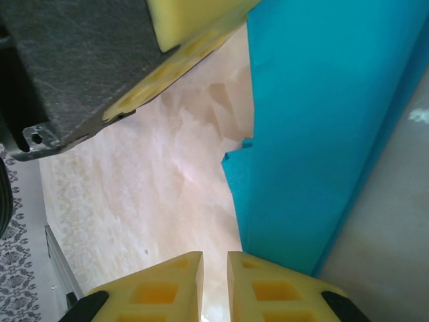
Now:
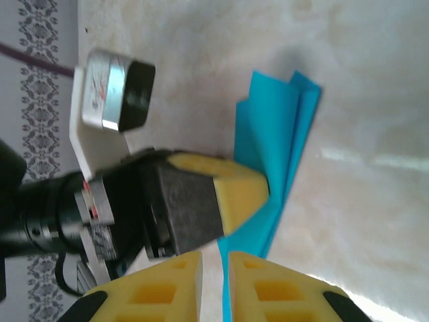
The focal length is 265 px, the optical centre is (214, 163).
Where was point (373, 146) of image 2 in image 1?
out of view
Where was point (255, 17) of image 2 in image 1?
out of view
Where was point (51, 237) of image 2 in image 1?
out of view
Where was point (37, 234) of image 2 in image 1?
out of view
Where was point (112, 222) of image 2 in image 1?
out of view
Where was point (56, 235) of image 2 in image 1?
out of view
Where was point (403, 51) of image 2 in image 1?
out of view
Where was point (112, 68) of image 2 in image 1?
out of view
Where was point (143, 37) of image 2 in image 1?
out of view
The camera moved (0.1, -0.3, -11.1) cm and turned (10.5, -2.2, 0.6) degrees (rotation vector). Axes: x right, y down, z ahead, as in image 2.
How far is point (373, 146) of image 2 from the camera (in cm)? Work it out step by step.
In image 1: out of view, so can't triangulate
Depth ≈ 12.7 cm
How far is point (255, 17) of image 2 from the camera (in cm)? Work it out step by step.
In image 1: out of view, so can't triangulate
Depth ≈ 18.0 cm
